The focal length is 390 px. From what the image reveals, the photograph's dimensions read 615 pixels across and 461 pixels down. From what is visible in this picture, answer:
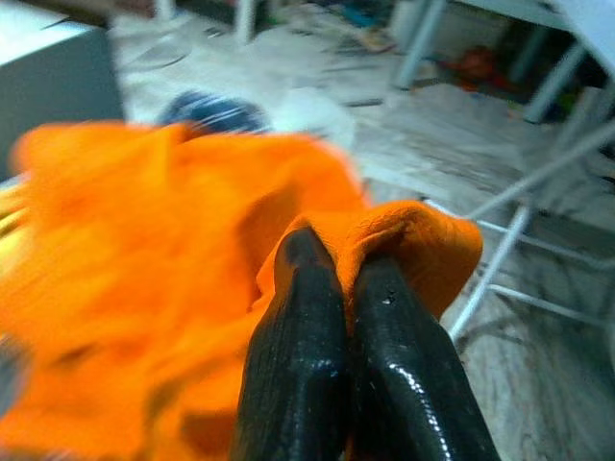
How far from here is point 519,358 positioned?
0.94 meters

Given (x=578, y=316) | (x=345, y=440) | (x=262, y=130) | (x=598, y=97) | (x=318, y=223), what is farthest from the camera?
(x=578, y=316)

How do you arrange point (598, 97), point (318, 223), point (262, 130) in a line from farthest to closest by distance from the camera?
point (598, 97) → point (262, 130) → point (318, 223)

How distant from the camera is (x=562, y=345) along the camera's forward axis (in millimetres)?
991

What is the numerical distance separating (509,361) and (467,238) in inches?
39.51

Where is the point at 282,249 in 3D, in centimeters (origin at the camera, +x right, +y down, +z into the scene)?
(-0.6, 0.4, 8.5)

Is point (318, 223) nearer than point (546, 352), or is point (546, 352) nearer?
point (318, 223)

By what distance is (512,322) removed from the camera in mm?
1005

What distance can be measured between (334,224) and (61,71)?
0.36 m

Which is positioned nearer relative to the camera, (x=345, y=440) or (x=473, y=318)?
(x=345, y=440)

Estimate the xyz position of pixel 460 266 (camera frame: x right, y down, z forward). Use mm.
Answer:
(35, 9, 89)

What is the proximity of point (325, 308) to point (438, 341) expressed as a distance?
18mm

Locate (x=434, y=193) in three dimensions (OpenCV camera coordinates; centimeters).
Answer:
(41.2, -11.8, 127.6)

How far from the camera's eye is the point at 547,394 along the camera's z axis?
2.946 ft

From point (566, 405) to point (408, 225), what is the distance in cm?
107.2

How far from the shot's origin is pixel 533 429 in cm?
84.1

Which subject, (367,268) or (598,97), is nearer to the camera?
(367,268)

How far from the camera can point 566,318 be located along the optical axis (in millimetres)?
1053

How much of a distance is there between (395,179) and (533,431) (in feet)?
2.55

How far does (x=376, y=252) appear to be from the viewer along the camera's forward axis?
76 millimetres

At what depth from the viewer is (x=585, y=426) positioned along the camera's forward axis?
34.20 inches

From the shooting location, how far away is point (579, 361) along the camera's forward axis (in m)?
0.97

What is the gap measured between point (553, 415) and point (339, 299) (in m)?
1.05
